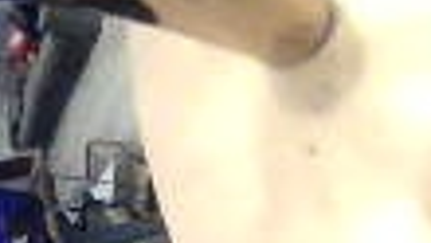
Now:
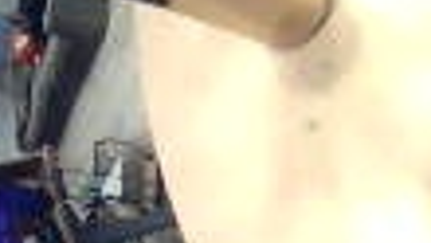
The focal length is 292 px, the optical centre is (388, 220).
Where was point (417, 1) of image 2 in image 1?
[421, 21]
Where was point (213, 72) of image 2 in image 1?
[206, 86]
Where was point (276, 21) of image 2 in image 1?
[272, 39]
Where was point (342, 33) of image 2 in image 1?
[343, 52]
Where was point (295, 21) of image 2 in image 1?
[293, 39]
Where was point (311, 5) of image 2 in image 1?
[310, 21]
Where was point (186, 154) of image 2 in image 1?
[178, 171]
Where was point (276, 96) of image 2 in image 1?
[272, 115]
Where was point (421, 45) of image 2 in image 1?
[424, 67]
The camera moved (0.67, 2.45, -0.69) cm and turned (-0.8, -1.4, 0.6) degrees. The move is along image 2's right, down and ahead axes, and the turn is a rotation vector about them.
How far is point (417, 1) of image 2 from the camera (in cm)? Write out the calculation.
In image 1: (421, 21)
Lens distortion: too large to triangulate
Estimated depth ≈ 25.0 cm
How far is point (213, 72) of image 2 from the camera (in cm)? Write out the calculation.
In image 1: (206, 86)
Lens distortion: too large to triangulate
Estimated depth ≈ 33.3 cm
